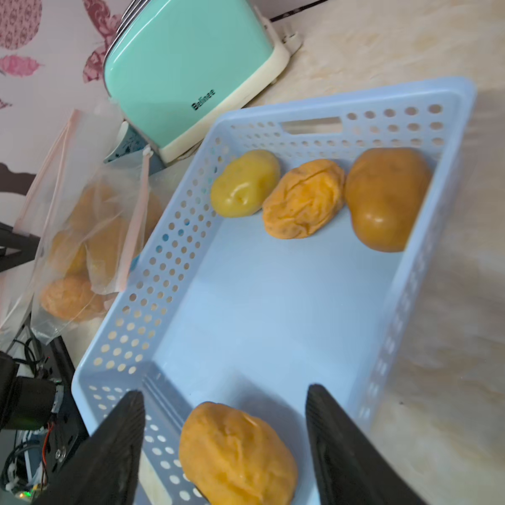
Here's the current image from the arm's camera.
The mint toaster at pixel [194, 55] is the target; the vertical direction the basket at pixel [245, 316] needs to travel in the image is up.
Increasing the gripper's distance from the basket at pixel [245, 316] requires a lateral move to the left.
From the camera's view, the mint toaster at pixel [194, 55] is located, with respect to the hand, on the left.
